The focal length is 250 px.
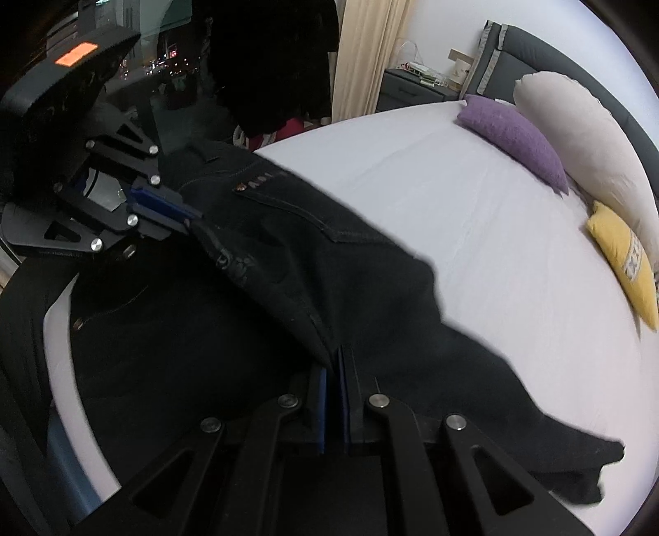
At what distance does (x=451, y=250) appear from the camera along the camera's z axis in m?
0.250

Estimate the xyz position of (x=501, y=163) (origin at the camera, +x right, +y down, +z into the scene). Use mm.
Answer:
(406, -283, 457)

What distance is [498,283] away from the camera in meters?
0.235

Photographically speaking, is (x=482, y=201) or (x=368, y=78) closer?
(x=482, y=201)

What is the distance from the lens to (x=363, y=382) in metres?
0.097

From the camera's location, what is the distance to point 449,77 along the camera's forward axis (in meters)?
1.105

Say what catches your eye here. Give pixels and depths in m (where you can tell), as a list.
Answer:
- nightstand [412, 89]: 1.117 m
- pants [330, 268]

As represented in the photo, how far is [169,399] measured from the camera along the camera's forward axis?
0.373 ft

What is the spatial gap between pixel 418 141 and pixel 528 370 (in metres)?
0.413

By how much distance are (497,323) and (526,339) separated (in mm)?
45

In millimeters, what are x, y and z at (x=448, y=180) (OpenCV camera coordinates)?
(180, -154, 337)

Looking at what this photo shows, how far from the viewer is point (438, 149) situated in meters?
0.400

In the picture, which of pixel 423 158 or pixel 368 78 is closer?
pixel 423 158

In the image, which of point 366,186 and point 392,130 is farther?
point 392,130

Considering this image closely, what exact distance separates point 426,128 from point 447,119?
17.2 cm

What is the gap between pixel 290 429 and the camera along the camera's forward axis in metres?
0.071

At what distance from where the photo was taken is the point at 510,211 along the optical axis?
1.095ft

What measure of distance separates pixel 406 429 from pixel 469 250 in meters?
0.246
